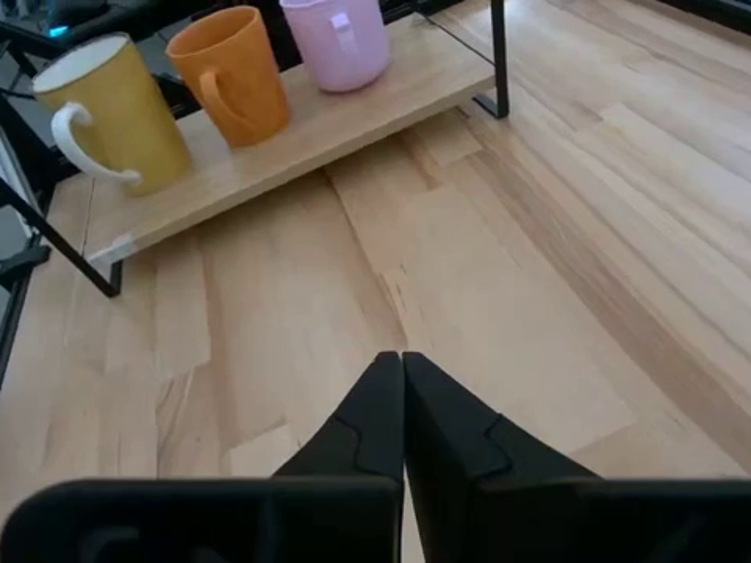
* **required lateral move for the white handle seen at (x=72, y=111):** left
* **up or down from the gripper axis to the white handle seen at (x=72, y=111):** up
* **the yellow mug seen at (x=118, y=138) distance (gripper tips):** 16.4 in
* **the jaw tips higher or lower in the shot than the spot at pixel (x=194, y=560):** higher
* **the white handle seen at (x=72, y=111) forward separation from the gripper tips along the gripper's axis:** 12.8 in
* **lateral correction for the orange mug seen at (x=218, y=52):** 4.9 in left
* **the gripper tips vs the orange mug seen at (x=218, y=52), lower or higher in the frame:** lower
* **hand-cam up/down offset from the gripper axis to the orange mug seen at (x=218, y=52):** 3.5 in up
